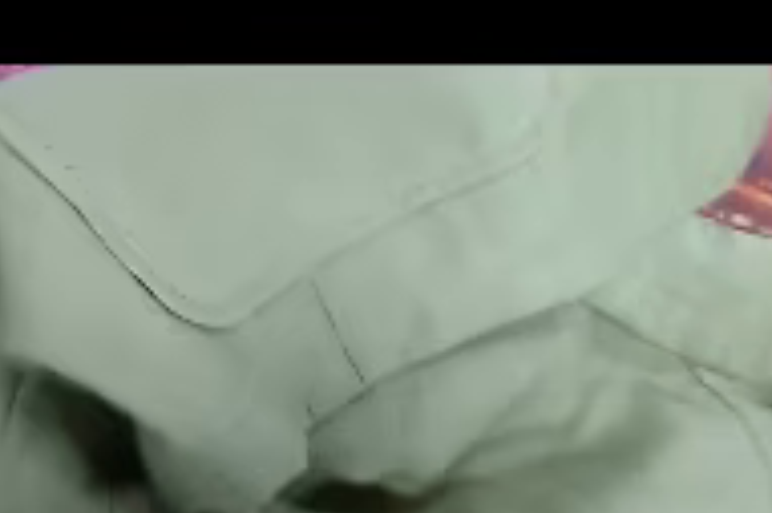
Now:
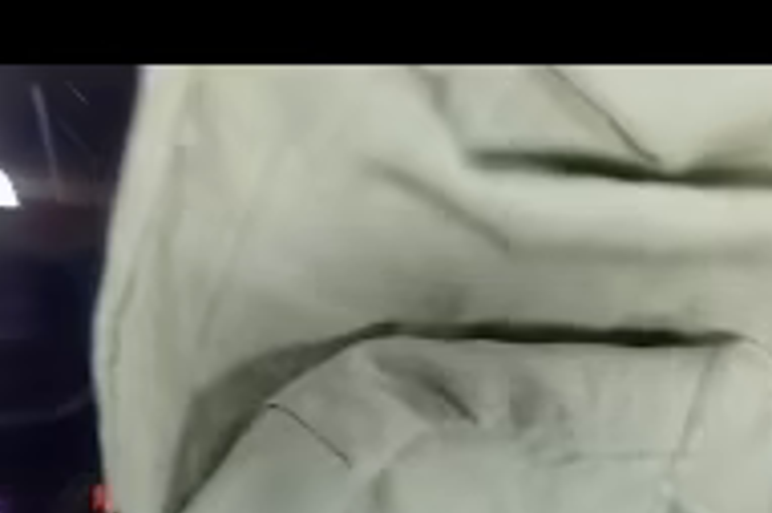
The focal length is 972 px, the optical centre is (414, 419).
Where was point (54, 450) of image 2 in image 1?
out of view
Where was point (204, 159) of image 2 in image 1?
out of view
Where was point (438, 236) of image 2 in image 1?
out of view
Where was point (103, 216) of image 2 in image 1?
out of view
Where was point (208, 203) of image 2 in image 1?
out of view
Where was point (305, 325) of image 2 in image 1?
out of view
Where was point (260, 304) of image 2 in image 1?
out of view
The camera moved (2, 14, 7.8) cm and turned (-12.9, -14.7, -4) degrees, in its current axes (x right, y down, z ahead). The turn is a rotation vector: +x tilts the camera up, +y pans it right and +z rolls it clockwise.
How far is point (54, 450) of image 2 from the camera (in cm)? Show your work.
Match in image 1: out of view, so can't triangulate
Estimated depth ~ 23.1 cm
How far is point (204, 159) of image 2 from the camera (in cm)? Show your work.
Match in image 1: out of view, so can't triangulate
Estimated depth ~ 21.3 cm
